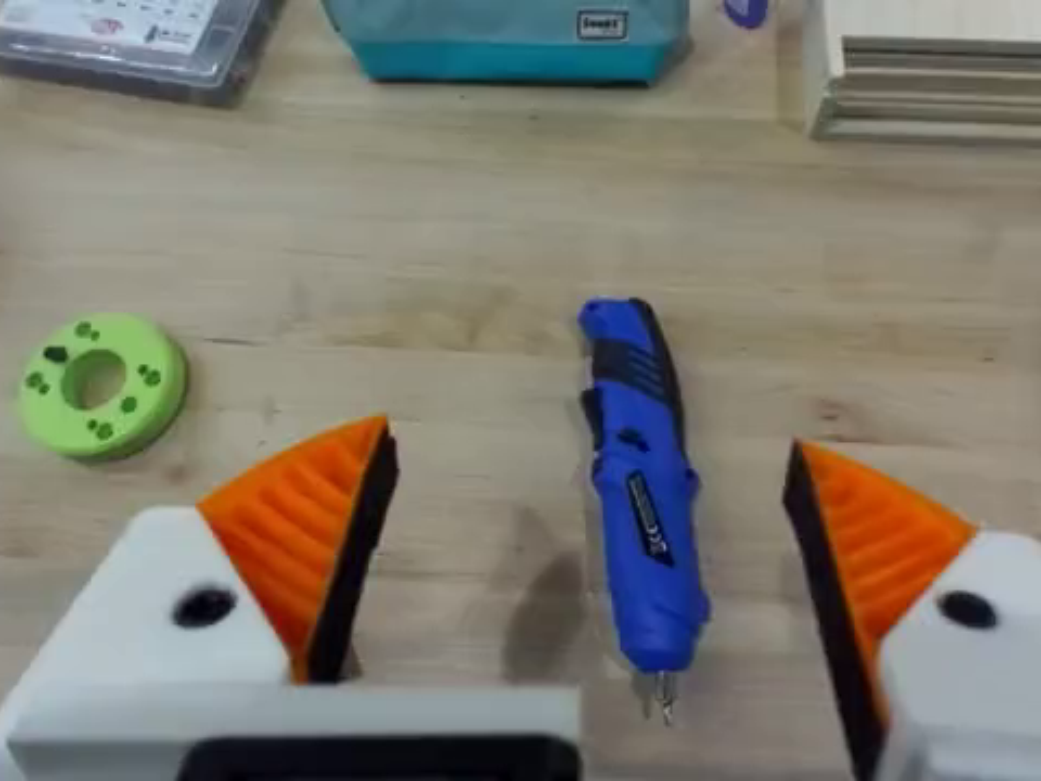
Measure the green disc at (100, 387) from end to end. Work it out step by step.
Real span: about 9.4 cm
Endpoints: (20, 387), (185, 387)
Span in pixels = 185 - 20 = 165 px
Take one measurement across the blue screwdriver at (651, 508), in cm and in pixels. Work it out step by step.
Real span: about 4.6 cm
Endpoints: (604, 516), (692, 502)
Span in pixels = sqrt((692 - 604)^2 + (516 - 502)^2) = 89 px
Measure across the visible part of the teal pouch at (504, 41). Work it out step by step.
Real span: about 23.3 cm
Endpoints: (345, 41), (686, 41)
Span in pixels = 686 - 345 = 341 px
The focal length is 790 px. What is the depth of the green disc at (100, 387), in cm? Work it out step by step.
Distance = focal length * real span / span in pixels = 790 * 9.4 / 165 = 45.0 cm
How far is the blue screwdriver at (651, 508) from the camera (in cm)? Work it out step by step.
Distance = focal length * real span / span in pixels = 790 * 4.6 / 89 = 40.8 cm
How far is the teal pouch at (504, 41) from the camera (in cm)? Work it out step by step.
Distance = focal length * real span / span in pixels = 790 * 23.3 / 341 = 54.0 cm
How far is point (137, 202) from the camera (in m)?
0.53
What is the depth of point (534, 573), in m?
0.43
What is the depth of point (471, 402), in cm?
47.2
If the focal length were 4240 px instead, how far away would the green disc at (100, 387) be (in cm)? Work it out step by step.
Distance = focal length * real span / span in pixels = 4240 * 9.4 / 165 = 241.6 cm
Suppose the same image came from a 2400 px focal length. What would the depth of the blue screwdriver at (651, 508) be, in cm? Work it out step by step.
Distance = focal length * real span / span in pixels = 2400 * 4.6 / 89 = 124.0 cm
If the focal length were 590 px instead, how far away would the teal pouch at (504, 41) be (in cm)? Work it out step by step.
Distance = focal length * real span / span in pixels = 590 * 23.3 / 341 = 40.3 cm
